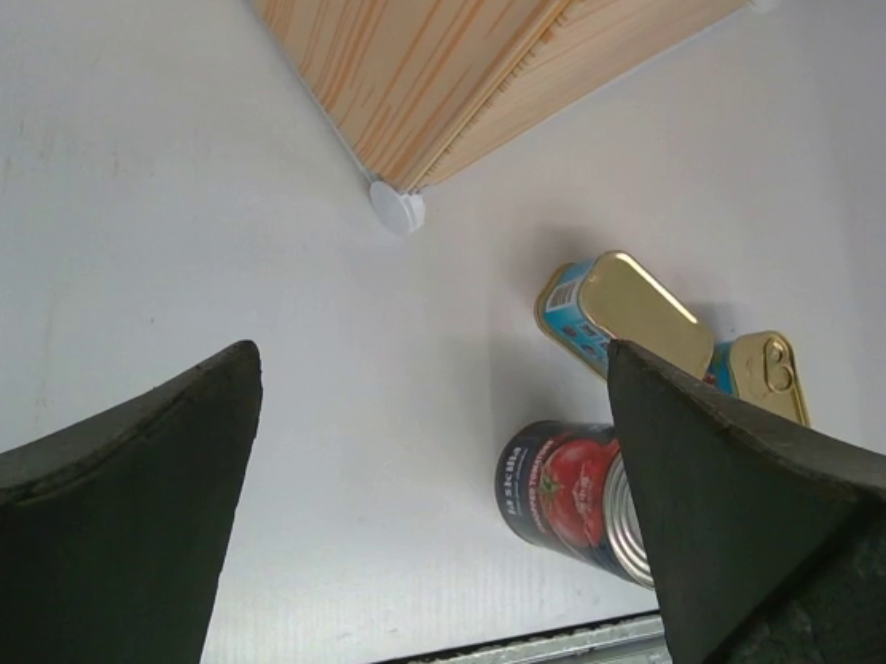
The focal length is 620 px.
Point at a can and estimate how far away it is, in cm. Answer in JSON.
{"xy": [593, 301], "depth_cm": 35.5}
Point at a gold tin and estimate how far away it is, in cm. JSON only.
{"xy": [752, 368], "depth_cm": 38.9}
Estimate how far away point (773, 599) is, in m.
0.08
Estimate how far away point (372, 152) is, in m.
0.34
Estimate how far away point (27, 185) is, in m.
0.31
